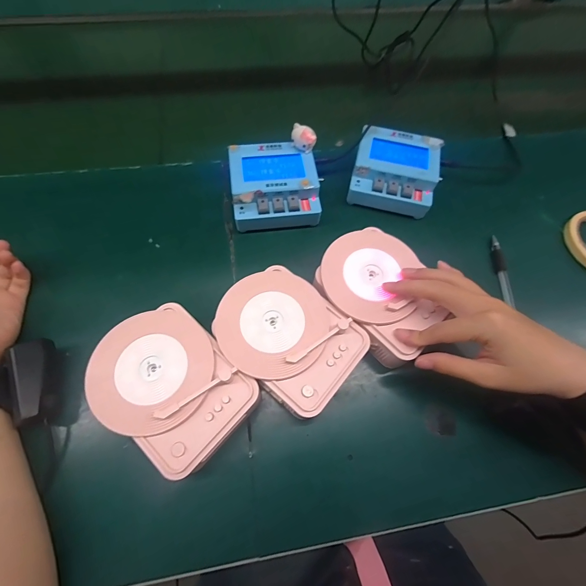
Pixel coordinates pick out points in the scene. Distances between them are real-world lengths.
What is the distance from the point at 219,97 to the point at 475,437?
0.692 metres

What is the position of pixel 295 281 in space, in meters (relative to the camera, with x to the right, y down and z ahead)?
(0.002, -0.012, 0.294)

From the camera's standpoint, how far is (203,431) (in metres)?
0.241

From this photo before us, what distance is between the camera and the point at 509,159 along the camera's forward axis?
17.58 inches

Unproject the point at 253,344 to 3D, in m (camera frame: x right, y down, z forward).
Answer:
(-0.035, 0.045, 0.265)

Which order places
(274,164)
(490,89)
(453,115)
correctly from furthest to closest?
(453,115) > (490,89) > (274,164)

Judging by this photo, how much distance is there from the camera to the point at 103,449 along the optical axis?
26.7 cm

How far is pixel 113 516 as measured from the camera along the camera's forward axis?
250 mm

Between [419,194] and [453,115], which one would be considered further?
[453,115]

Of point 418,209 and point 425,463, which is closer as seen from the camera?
point 425,463

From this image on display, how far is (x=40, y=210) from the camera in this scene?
14.06 inches

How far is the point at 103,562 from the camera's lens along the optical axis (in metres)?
0.236

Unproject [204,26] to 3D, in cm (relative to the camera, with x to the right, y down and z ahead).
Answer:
(-16.2, -48.5, 54.6)

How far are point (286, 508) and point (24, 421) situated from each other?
9.10 inches

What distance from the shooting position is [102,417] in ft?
0.769

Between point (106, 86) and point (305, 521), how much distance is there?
723 mm

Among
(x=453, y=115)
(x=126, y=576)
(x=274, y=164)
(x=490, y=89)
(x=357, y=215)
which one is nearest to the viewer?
(x=126, y=576)

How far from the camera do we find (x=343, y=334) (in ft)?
0.910

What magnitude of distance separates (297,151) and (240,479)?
35.4 centimetres

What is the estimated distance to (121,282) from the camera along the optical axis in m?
0.424

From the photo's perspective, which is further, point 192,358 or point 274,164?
point 274,164

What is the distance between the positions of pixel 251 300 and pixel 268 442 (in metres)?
0.133

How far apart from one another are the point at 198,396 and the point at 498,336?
0.238 m
